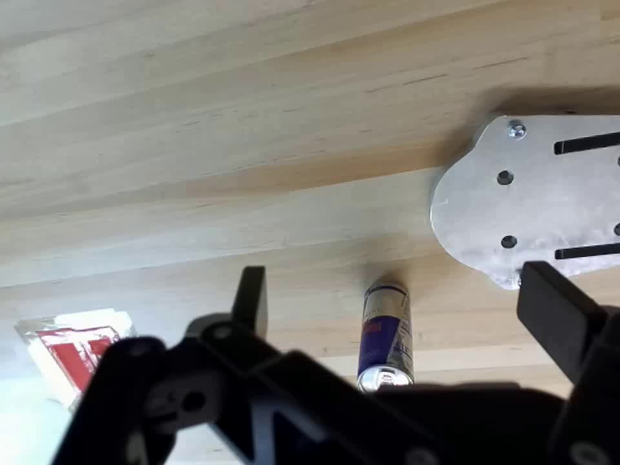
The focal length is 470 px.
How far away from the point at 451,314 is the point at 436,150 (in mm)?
201

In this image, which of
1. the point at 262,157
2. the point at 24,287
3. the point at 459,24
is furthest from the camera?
the point at 24,287

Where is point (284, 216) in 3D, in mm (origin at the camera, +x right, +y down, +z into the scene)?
(-28, -18, 519)

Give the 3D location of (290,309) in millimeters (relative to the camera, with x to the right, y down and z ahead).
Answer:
(-25, 95, 583)

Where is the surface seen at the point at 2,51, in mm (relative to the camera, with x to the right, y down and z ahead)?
(-314, -185, 476)

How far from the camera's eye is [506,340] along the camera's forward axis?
55.4 cm

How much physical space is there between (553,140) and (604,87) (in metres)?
0.060

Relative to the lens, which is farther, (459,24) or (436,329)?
(436,329)

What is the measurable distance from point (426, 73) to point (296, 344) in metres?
0.363

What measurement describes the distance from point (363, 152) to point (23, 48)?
1.180 feet

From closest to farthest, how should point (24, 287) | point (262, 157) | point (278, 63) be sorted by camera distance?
1. point (278, 63)
2. point (262, 157)
3. point (24, 287)

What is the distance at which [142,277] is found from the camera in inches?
23.40

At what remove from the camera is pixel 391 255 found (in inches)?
20.54

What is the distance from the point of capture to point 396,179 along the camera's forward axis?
478 millimetres

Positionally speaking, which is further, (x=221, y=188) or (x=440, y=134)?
(x=221, y=188)

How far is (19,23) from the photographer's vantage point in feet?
1.510

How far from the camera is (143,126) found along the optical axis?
0.492 meters

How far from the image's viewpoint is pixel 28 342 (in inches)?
27.21

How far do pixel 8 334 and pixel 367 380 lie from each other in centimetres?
55.7

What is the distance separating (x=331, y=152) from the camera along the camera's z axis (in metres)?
0.474

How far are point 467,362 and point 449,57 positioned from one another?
360mm

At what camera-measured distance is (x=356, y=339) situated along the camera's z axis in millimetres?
589
